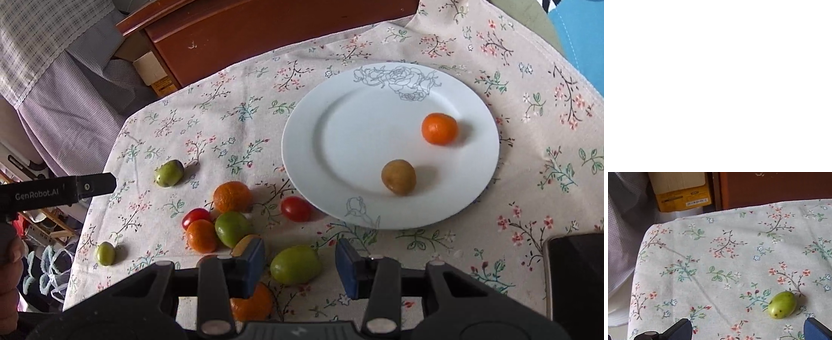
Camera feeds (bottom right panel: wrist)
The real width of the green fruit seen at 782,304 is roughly 3.6 centimeters.
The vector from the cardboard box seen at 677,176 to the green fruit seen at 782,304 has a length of 35.4 centimeters.
